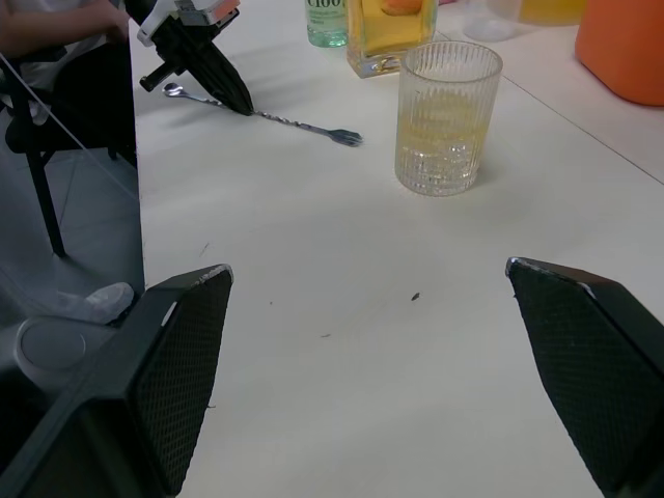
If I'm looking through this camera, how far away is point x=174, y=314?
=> 2.7 in.
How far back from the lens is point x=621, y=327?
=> 2.6 in.
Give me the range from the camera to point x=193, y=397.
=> 3.0 in.
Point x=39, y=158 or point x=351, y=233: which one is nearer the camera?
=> Point x=351, y=233.
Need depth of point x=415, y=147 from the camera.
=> 12.2 in.
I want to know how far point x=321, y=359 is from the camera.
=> 9.1 in.
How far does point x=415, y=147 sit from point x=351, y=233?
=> 3.3 in.
